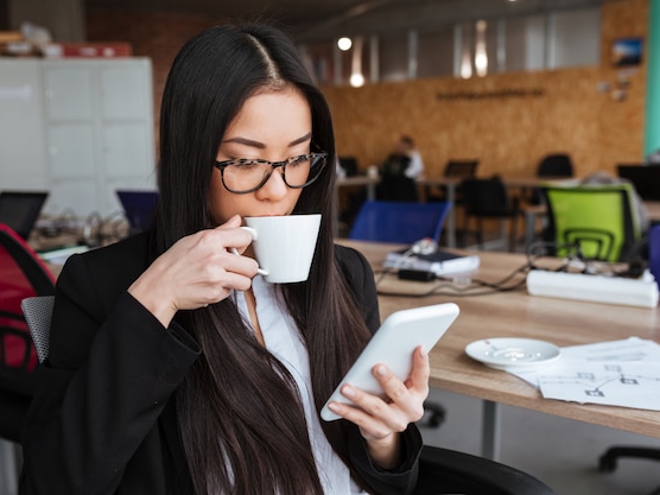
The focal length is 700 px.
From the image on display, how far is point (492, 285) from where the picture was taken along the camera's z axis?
201 centimetres

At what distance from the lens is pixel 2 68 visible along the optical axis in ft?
21.7

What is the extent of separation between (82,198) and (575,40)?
6.88 meters

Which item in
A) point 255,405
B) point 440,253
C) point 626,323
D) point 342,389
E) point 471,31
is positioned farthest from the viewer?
point 471,31

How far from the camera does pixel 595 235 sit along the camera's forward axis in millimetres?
3859

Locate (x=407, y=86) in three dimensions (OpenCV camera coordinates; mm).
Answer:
(1247, -2591, 11239)

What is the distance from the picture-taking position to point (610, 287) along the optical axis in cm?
174

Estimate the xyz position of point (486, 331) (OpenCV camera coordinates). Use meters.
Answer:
(0.34, 0.18, 1.54)

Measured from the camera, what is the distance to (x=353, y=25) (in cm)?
1173

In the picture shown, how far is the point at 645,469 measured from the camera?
2582mm

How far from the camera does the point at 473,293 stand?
1919 mm

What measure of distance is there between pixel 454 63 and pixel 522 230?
298 centimetres

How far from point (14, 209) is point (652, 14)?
7.64 m

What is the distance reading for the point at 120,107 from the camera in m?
6.85

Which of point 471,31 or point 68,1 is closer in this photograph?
point 68,1

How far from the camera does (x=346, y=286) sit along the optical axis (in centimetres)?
120

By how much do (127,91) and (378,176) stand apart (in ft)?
11.2

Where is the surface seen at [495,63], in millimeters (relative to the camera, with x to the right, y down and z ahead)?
(2475, -2751, 10492)

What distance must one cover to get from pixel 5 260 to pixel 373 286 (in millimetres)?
1006

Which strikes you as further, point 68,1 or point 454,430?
point 68,1

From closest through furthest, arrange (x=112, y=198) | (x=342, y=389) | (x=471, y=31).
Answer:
(x=342, y=389), (x=112, y=198), (x=471, y=31)

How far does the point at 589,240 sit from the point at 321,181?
3061 millimetres

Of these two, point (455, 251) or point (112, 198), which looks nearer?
point (455, 251)
